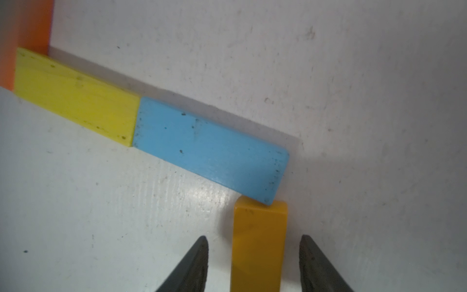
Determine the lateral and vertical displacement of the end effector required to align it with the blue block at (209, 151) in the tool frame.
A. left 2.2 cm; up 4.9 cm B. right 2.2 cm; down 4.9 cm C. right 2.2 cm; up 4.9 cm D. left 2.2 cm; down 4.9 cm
A
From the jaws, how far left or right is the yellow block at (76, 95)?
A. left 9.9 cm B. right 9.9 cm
A
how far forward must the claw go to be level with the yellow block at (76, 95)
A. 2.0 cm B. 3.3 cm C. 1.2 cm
B
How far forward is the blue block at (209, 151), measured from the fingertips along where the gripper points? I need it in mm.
14 mm.
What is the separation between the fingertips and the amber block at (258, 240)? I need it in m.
0.015 m.
